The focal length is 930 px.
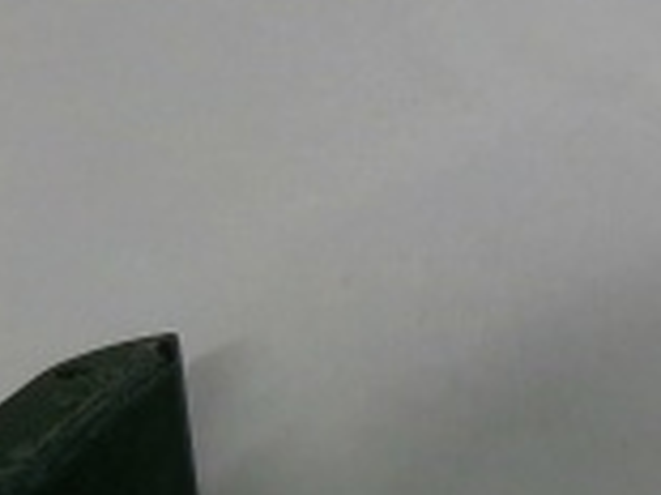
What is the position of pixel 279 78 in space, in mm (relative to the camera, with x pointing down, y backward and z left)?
(-23, -133, 6)

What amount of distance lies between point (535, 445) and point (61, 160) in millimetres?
74

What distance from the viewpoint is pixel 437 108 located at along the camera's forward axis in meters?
0.126

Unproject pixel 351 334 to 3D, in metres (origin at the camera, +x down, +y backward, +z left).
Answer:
(0.010, -0.112, -0.003)

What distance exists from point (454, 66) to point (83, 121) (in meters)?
0.050

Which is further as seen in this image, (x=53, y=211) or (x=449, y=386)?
(x=53, y=211)

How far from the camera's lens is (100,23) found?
145 millimetres

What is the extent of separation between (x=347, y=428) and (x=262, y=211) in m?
0.032

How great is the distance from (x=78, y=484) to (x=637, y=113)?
0.083m

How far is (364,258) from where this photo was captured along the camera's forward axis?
0.382ft

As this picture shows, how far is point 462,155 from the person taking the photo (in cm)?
12.1

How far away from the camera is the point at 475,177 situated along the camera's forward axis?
0.391 feet

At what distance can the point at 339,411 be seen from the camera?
10.7cm

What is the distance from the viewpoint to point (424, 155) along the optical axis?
0.122 m

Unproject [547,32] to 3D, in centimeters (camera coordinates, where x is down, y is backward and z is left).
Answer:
(-3.0, -12.9, -3.0)

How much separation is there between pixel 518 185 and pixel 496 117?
1.1 cm

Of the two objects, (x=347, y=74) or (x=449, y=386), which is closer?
(x=449, y=386)

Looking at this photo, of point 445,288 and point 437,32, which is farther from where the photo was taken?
point 437,32

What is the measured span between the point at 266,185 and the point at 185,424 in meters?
0.044

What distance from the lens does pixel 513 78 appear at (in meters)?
0.126

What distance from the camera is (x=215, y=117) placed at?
0.433 feet
